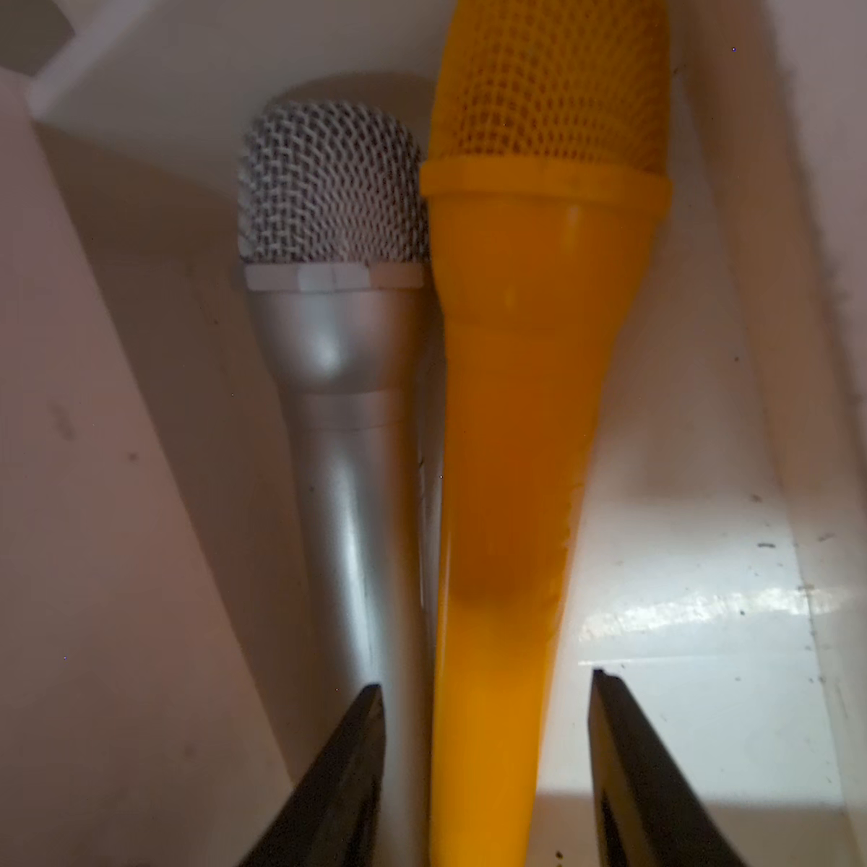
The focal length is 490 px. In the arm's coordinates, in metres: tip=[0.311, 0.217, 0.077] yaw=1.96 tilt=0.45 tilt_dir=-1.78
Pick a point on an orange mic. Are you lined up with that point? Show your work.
Orange mic: pixel (513, 450)
Spot straight below the gripper: (533, 625)
Offset right in the image ~ -0.004 m
Offset up in the image ~ 0.043 m
Image right, in the arm's axes = (cos(yaw), sin(yaw)) = (cos(1.96), sin(1.96)) = (-0.379, 0.925)
Image up, in the arm's axes = (-sin(yaw), cos(yaw)) = (-0.925, -0.379)
Move = offset right * image right + offset up * image up = -0.004 * (-0.379, 0.925) + 0.043 * (-0.925, -0.379) = (-0.038, -0.020) m
Goal = tip + move = (0.311, 0.217) + (-0.038, -0.020) = (0.273, 0.197) m
Length of the move = sqrt((-0.038)**2 + (-0.020)**2) = 0.043 m
Lined up (within 0.02 m)? 0.043 >= 0.02, so no
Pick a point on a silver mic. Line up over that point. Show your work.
Silver mic: pixel (341, 450)
Spot straight below the gripper: (533, 625)
Offset right in the image ~ -0.048 m
Offset up in the image ~ 0.039 m
Image right, in the arm's axes = (cos(yaw), sin(yaw)) = (cos(1.96), sin(1.96)) = (-0.379, 0.925)
Image up, in the arm's axes = (-sin(yaw), cos(yaw)) = (-0.925, -0.379)
Move = offset right * image right + offset up * image up = -0.048 * (-0.379, 0.925) + 0.039 * (-0.925, -0.379) = (-0.018, -0.059) m
Goal = tip + move = (0.311, 0.217) + (-0.018, -0.059) = (0.293, 0.158) m
Length of the move = sqrt((-0.018)**2 + (-0.059)**2) = 0.062 m
Lined up to begin with (within 0.02 m)? 0.062 >= 0.02, so no
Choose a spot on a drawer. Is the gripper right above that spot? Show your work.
Drawer: pixel (679, 600)
Spot straight below the gripper: (533, 625)
Offset right in the image ~ 0.034 m
Offset up in the image ~ -0.006 m (measured in the arm's xy plane; from this camera angle, the point appears above the landing spot)
Image right, in the arm's axes = (cos(yaw), sin(yaw)) = (cos(1.96), sin(1.96)) = (-0.379, 0.925)
Image up, in the arm's axes = (-sin(yaw), cos(yaw)) = (-0.925, -0.379)
Move = offset right * image right + offset up * image up = 0.034 * (-0.379, 0.925) + (-0.006) * (-0.925, -0.379) = (-0.007, 0.034) m
Goal = tip + move = (0.311, 0.217) + (-0.007, 0.034) = (0.304, 0.251) m
Length of the move = sqrt((-0.007)**2 + 0.034**2) = 0.035 m
Lined up (within 0.02 m)? 0.035 >= 0.02, so no
